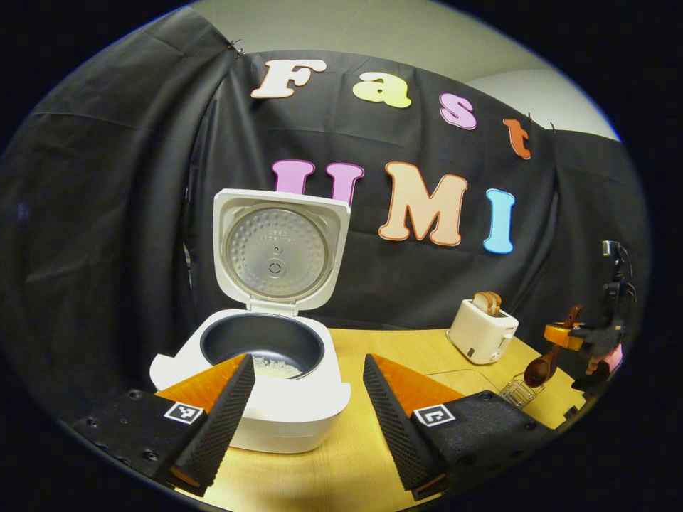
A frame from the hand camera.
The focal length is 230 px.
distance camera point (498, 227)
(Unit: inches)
29.5 in.
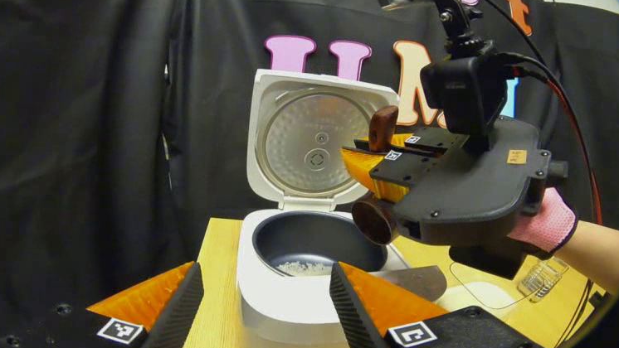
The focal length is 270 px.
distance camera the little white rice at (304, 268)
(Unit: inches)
17.6 in.
